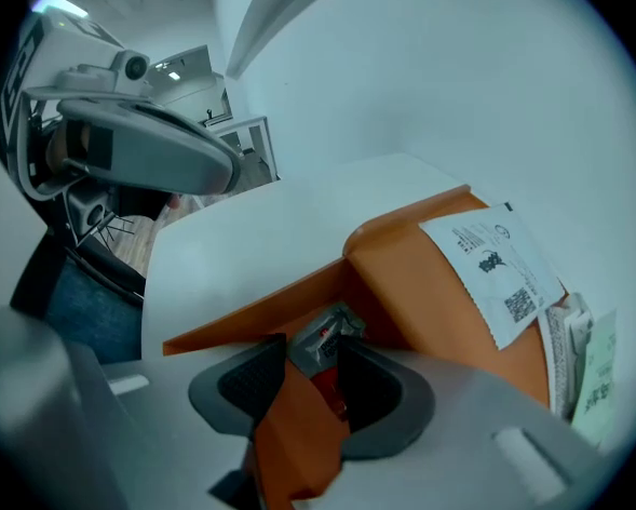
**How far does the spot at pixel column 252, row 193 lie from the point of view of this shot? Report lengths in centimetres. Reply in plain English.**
The range from the camera to the spot at pixel column 252, row 193 is 26.5 cm.

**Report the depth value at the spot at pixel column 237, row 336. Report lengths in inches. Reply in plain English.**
The z-distance from the camera to the spot at pixel column 237, row 336 is 4.2 in.

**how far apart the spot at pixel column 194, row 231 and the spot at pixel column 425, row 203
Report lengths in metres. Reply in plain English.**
Measured in 3D, the distance from the spot at pixel column 194, row 231 to the spot at pixel column 425, row 203 is 0.287 m.

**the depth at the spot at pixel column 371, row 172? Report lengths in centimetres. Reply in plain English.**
The distance from the camera to the spot at pixel column 371, row 172 is 29.8 cm.

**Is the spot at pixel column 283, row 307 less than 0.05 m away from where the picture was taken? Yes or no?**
No.

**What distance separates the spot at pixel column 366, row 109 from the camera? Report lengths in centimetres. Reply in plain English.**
In this image, the depth of the spot at pixel column 366, row 109 is roughly 41.2 cm.

